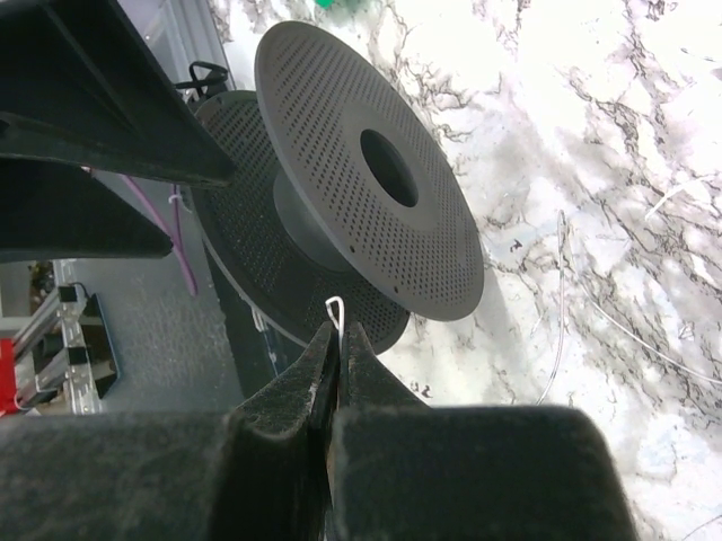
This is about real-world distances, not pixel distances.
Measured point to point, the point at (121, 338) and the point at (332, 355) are 68.4 cm apart.
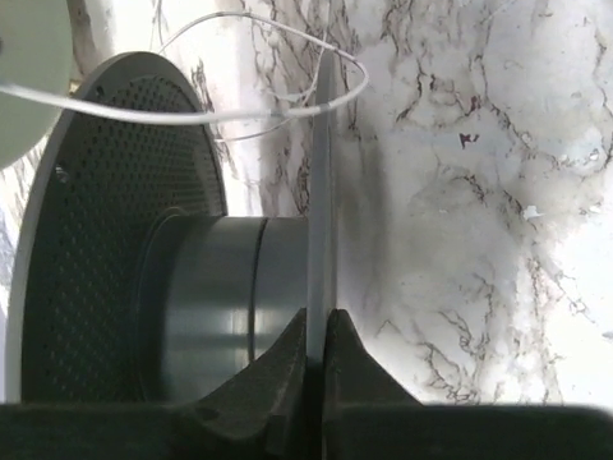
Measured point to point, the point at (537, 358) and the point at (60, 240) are 23.0 cm apart.
